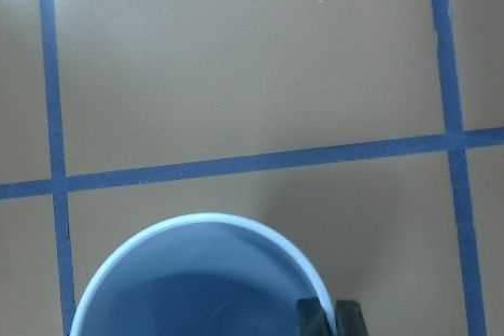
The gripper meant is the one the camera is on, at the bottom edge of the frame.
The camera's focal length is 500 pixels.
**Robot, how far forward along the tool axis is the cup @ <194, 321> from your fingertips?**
0.061 m.

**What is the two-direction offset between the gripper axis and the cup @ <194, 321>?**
Left by 0.057 m; down by 0.023 m.

